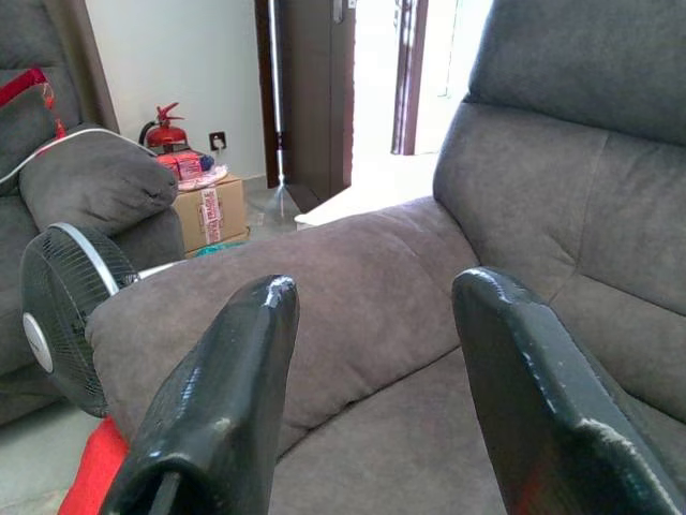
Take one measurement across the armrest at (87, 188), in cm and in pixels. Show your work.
True span ≈ 26.7 cm
Edge pixels: (32, 216), (150, 157)
Span in the image = √((150 - 32)² + (216 - 157)²) = 132 px
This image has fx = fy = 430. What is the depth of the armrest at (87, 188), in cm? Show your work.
Depth = focal length × true span / span in the image = 430 × 26.7 / 132 = 87.0 cm
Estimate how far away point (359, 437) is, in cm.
49.9
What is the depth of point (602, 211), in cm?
58.7
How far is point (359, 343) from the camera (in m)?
0.55
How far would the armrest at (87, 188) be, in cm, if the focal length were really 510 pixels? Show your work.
Depth = focal length × true span / span in the image = 510 × 26.7 / 132 = 103.2 cm
